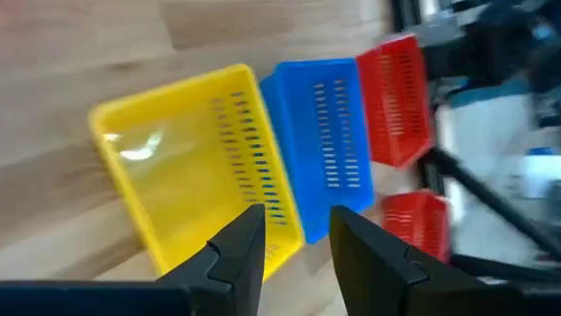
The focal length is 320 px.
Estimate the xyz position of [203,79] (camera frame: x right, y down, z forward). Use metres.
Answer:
(-0.050, -0.051, 0.206)

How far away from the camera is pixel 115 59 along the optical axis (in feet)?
0.720

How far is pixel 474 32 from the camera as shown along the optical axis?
0.451 metres

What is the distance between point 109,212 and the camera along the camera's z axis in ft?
0.709

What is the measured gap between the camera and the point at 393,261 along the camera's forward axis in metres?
0.066

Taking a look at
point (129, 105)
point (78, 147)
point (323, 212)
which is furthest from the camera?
point (323, 212)

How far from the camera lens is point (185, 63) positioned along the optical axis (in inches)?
10.11

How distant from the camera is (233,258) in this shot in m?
0.066

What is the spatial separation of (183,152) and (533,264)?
0.590m

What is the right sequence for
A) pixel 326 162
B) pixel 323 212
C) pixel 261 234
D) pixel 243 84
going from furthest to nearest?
pixel 326 162 → pixel 323 212 → pixel 243 84 → pixel 261 234

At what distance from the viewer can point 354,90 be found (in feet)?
1.077

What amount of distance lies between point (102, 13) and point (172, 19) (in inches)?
2.02

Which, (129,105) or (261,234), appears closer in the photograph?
(261,234)

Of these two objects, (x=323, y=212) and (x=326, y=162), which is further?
(x=326, y=162)

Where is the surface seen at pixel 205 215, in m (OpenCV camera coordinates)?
(-0.064, 0.049, 0.267)

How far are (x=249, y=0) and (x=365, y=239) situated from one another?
0.286 m

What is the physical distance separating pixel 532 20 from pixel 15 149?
1.828 ft

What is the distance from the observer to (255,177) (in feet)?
0.886

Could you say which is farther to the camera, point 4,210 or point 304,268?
point 304,268

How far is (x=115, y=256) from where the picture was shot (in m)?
0.218

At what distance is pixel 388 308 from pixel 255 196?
0.220 m

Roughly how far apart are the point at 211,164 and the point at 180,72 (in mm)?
79

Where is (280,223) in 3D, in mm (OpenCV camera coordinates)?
(0, 56, 272)
